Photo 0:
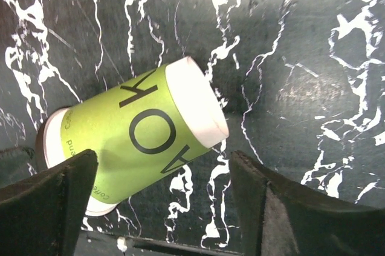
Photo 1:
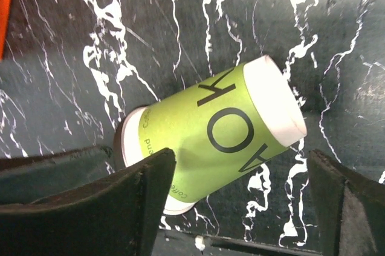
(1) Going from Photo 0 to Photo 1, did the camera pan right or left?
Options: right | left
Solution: left
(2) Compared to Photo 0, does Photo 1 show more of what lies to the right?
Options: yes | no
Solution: no
